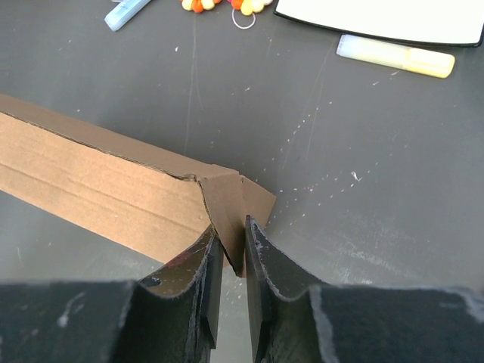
[request] The blue marker at column 115, row 15 is how far from the camera? Answer in millimeters.
[reply] 392 millimeters
[request] Can u tell how long the yellow marker at column 401, row 57 is
Answer in millimeters.
[reply] 117 millimeters
